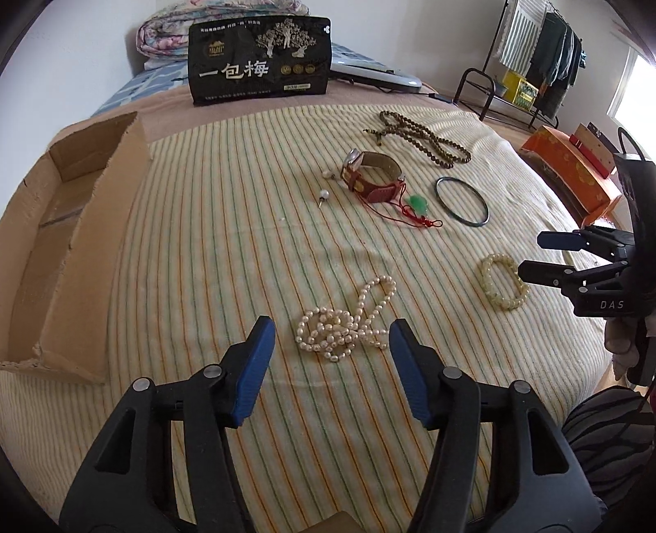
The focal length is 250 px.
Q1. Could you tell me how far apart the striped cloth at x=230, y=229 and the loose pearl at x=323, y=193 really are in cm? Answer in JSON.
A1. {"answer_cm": 8.1}

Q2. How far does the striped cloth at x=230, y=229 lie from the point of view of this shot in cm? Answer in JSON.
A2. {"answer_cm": 17.9}

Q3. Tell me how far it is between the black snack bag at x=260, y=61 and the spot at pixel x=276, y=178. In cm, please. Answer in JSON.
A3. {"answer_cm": 26.3}

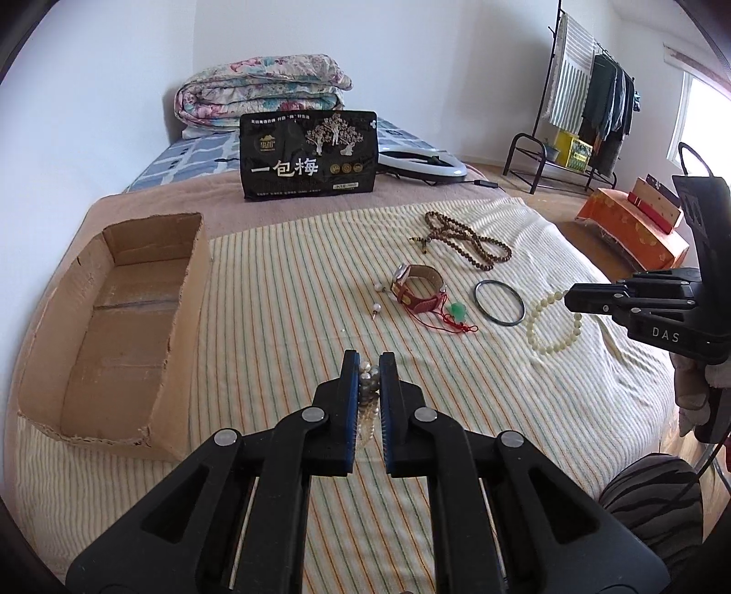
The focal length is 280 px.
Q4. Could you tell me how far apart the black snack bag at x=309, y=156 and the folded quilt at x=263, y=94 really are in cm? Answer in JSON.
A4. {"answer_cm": 79.0}

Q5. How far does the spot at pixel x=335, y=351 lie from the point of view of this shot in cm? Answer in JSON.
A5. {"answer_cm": 24.0}

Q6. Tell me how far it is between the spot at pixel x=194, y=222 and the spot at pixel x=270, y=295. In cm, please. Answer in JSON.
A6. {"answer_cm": 13.0}

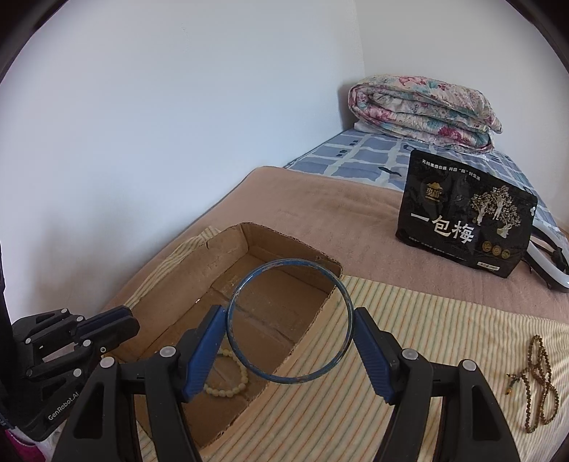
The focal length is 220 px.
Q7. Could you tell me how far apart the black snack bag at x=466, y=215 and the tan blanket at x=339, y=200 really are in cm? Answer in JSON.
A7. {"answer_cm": 25.5}

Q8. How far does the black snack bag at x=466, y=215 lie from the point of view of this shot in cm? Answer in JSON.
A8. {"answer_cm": 25.0}

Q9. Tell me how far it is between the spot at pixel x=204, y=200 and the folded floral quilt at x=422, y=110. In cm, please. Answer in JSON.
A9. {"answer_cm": 95.5}

